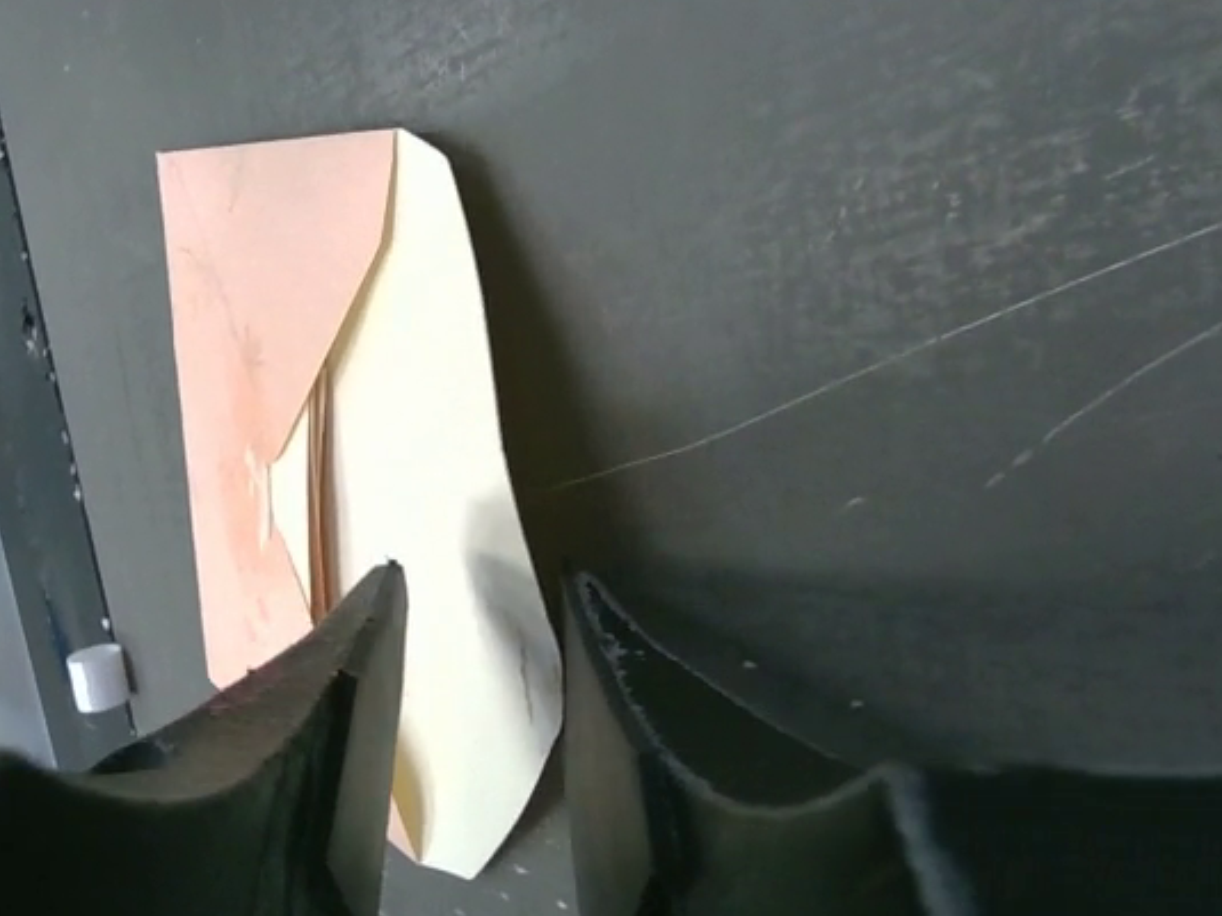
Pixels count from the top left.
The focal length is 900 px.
Do you know how wide the small white cap at x=99, y=665 is?
[a] 11 mm [b] 5 mm [c] 22 mm
[c] 22 mm
The envelope at x=343, y=442 vs the small white cap at x=99, y=665, which is nearer the lens?
[a] the envelope [b] the small white cap
[a] the envelope
I'd like to know the distance between the envelope at x=343, y=442 and the small white cap at x=99, y=665.
[a] 31 mm [b] 59 mm [c] 213 mm [d] 112 mm
[c] 213 mm
